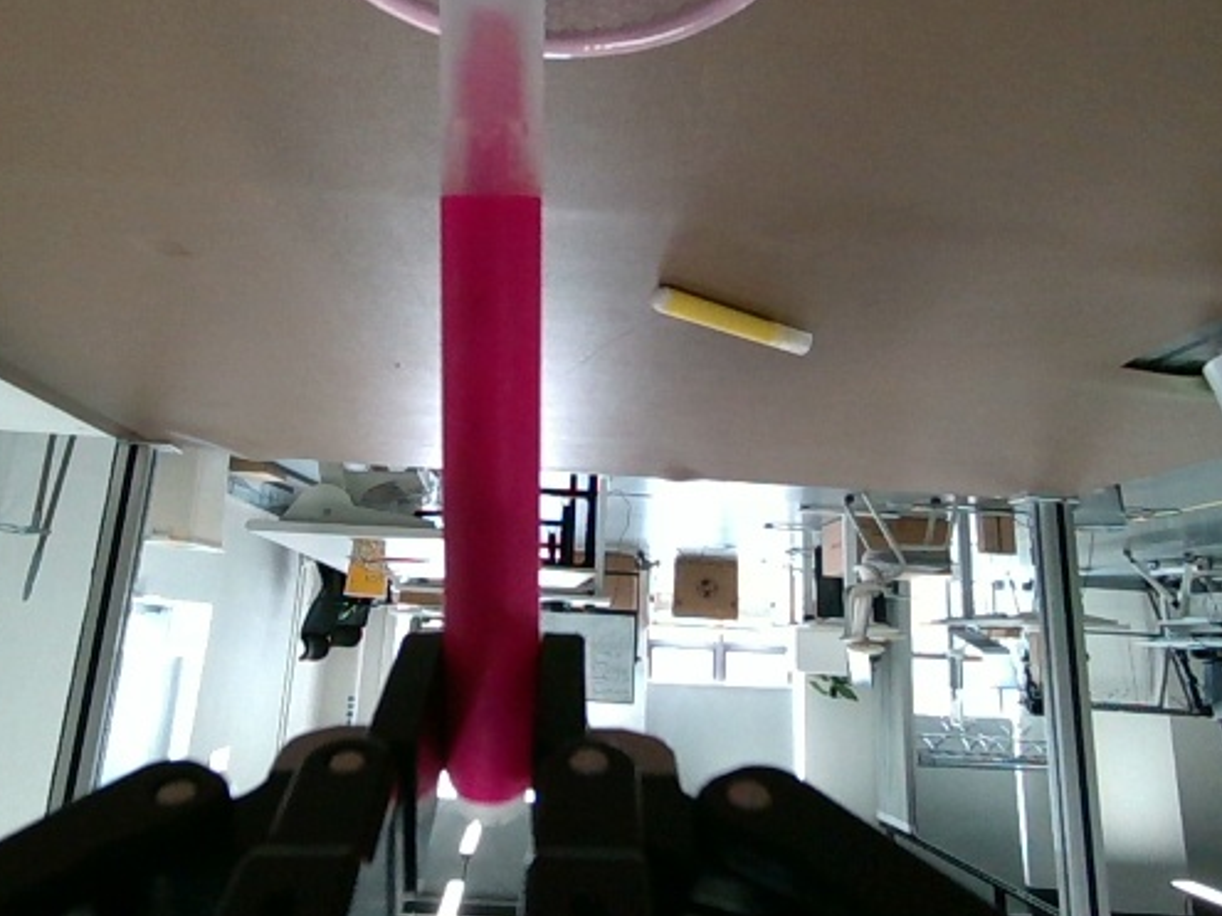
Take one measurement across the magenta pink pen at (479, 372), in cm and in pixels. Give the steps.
Actual size: about 1.3 cm
Opposite edges: (445, 372), (539, 372)
Size in pixels = 539 - 445 = 94 px
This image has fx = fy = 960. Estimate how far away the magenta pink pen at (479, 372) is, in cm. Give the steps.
Depth = focal length * actual size / size in pixels = 960 * 1.3 / 94 = 13.3 cm
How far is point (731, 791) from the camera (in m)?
0.110
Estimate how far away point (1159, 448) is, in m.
0.944
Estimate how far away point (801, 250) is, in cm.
52.7
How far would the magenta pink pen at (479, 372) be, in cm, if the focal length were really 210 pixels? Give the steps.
Depth = focal length * actual size / size in pixels = 210 * 1.3 / 94 = 2.9 cm
